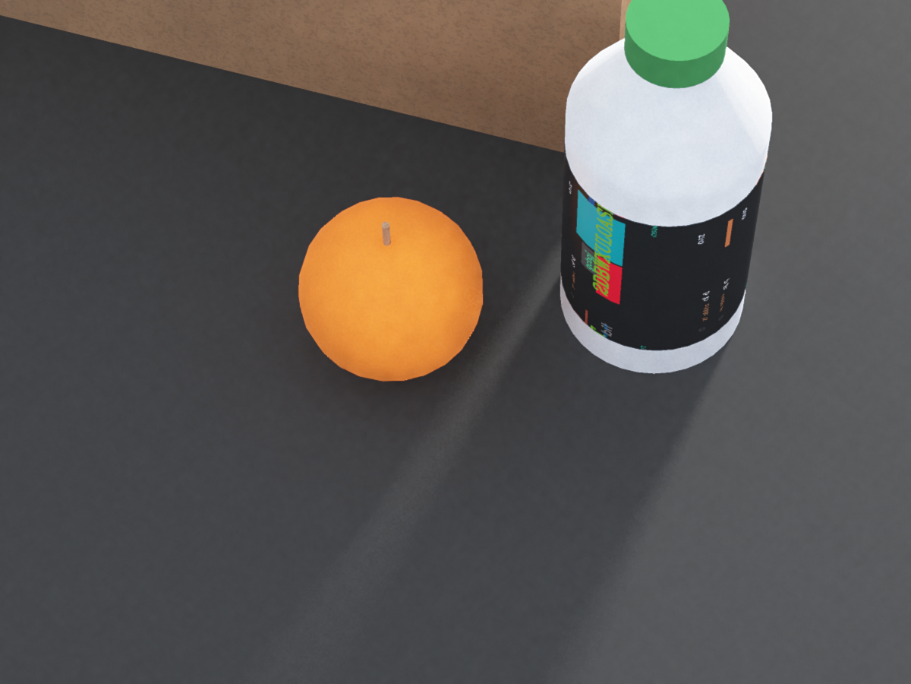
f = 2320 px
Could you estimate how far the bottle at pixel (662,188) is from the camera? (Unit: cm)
69.3 centimeters
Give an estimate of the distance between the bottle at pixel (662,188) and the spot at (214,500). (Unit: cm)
18.5 centimeters
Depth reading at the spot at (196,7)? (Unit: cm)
82.6 centimeters
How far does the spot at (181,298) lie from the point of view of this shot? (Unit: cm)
80.3 centimeters
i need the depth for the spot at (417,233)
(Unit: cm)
74.8 centimeters
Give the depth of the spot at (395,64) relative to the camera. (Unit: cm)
81.8 centimeters
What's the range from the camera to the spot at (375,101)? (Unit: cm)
84.1 centimeters
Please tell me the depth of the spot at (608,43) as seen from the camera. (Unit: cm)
77.1 centimeters
